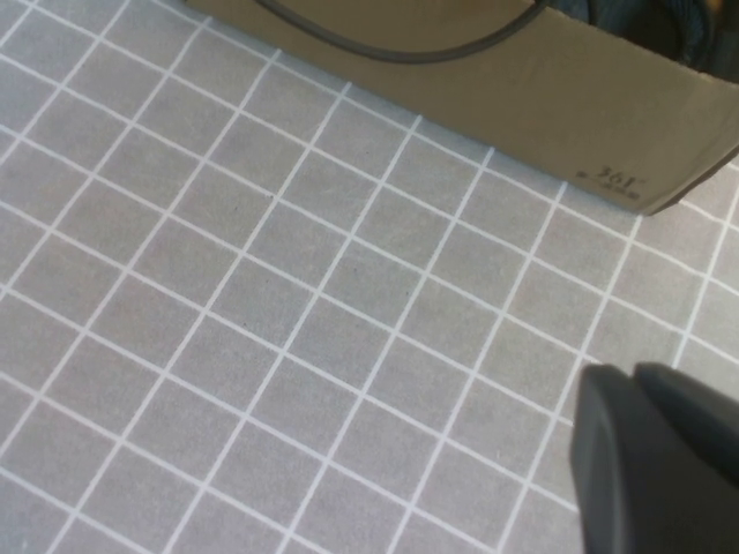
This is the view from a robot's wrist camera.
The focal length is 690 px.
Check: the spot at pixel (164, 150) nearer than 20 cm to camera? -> no
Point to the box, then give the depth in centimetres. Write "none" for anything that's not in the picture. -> (554, 105), 37.2 cm
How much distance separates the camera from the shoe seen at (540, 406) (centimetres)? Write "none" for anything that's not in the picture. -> none
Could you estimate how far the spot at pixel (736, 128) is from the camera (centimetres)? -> about 31.7 cm
